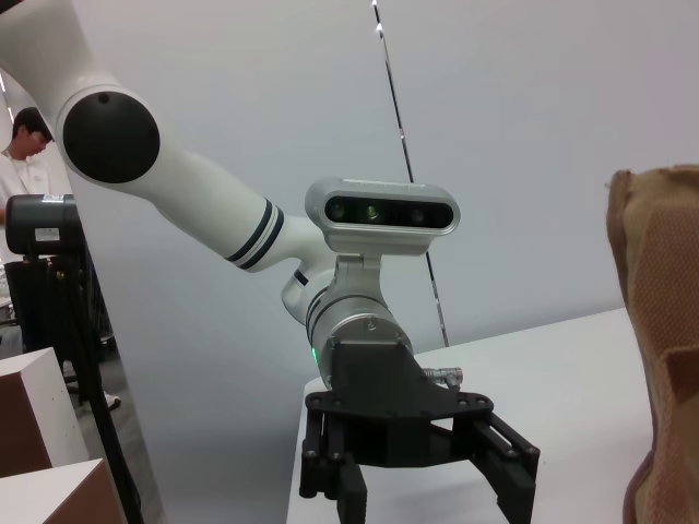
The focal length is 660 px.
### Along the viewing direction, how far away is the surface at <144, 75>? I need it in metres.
0.815 m.

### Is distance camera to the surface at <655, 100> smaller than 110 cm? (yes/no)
Yes

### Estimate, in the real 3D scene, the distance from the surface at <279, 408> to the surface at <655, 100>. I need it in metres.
I'd say 0.605 m.

